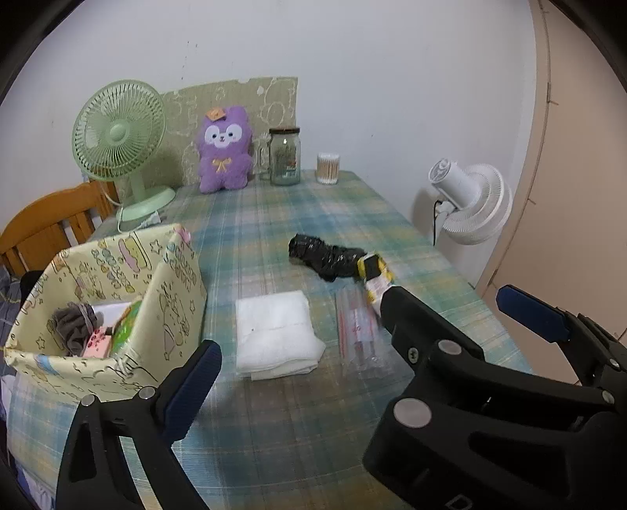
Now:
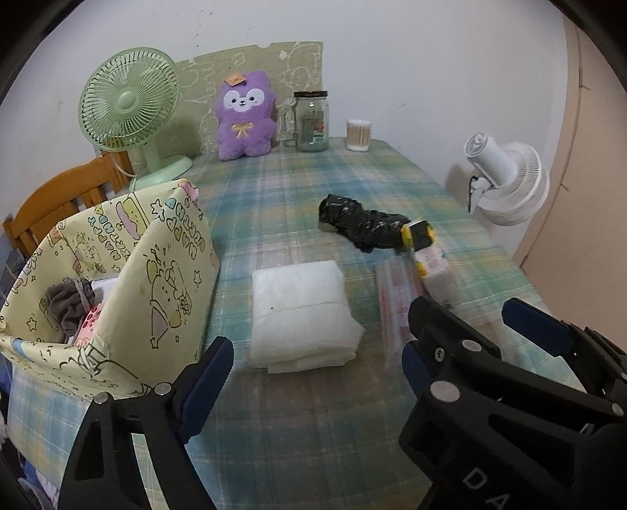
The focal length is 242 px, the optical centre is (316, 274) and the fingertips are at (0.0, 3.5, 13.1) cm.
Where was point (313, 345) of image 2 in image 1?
[286, 357]
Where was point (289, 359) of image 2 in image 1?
[267, 369]
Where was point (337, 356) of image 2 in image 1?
[305, 366]
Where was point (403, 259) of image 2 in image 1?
[358, 287]
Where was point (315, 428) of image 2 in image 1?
[290, 423]
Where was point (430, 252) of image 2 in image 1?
[378, 281]
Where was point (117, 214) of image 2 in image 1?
[119, 249]
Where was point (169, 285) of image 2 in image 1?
[174, 312]
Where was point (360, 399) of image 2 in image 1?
[324, 399]
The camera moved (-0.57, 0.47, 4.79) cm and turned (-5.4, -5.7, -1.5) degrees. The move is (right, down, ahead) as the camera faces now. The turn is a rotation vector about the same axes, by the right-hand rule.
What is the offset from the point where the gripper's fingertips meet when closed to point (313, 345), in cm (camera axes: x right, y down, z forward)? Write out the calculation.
Match in image 1: (286, 357)
Lens distortion: too large to triangulate
Depth ~ 14.3 cm
Right of the camera = (x - centre x) * depth / focal length = (313 - 316) * 14.3 / 242 = -0.2 cm
Down from the camera = (y - centre y) * depth / focal length = (345 - 274) * 14.3 / 242 = 4.2 cm
From the fingertips = (right, down, depth) - fingertips = (-0.2, 4.2, 14.3) - (0.0, 3.5, 13.1) = (-0.2, 0.7, 1.2) cm
If I closed now, would that point be between the fingertips? maybe
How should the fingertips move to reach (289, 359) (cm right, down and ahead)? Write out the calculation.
Match in image 1: (267, 369)
Lens distortion: too large to triangulate
Depth ~ 14.4 cm
Right of the camera ~ -1.7 cm
Down from the camera ~ 5.3 cm
From the fingertips = (right, down, depth) - fingertips = (-1.7, 5.3, 14.4) - (0.0, 3.5, 13.1) = (-1.7, 1.8, 1.3) cm
If I closed now, would that point be between the fingertips? no
